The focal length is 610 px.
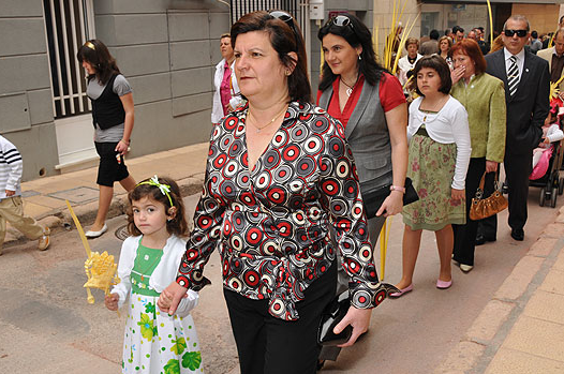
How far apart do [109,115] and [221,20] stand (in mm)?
5021

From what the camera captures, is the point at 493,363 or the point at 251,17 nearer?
the point at 251,17

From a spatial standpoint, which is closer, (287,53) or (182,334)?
(287,53)

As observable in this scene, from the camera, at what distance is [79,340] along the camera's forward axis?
4.08 metres

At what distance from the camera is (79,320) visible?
435 centimetres

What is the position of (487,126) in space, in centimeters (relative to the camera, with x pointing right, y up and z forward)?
(171, 50, 508)

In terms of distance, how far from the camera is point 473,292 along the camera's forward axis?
4882 millimetres

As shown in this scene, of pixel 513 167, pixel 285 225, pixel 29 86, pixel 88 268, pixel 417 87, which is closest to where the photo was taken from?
pixel 285 225

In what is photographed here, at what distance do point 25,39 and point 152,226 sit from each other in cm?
540

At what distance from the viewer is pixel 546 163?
22.9 feet

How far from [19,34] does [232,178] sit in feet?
20.5

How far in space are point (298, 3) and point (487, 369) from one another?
35.0 feet

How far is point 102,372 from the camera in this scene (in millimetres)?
3690

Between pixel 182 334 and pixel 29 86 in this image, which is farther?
pixel 29 86

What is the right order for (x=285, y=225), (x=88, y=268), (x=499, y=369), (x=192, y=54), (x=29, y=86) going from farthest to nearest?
1. (x=192, y=54)
2. (x=29, y=86)
3. (x=499, y=369)
4. (x=88, y=268)
5. (x=285, y=225)

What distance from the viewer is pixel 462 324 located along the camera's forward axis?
4.34m

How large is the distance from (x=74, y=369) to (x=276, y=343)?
198cm

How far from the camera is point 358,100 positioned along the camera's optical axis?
351 centimetres

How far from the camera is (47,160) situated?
797 cm

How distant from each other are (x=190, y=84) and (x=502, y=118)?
6167mm

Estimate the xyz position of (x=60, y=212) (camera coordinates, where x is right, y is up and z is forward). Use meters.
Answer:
(-2.39, -0.28, 6.51)

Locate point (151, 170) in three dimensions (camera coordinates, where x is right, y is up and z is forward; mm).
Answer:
(-1815, 224, 8437)

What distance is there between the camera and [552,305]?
14.1ft
